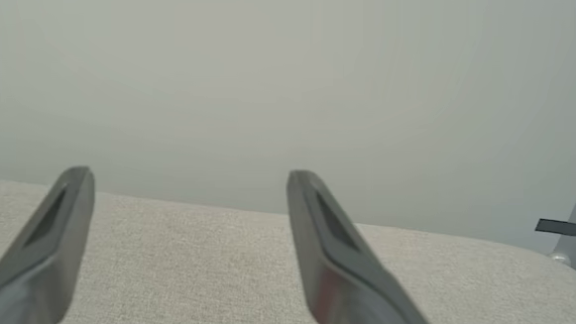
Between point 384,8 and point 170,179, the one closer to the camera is point 384,8.
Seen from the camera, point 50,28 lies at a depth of sixty-one centimetres.
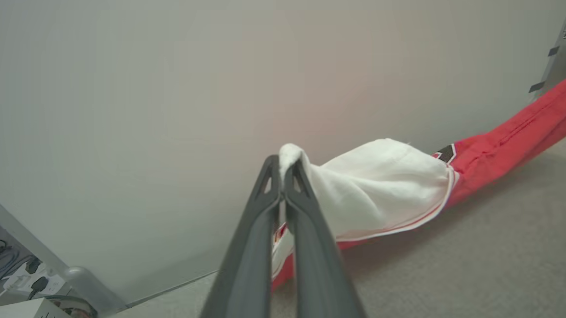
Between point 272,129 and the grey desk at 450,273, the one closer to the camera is the grey desk at 450,273.
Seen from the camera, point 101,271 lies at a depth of forty-four centimetres.
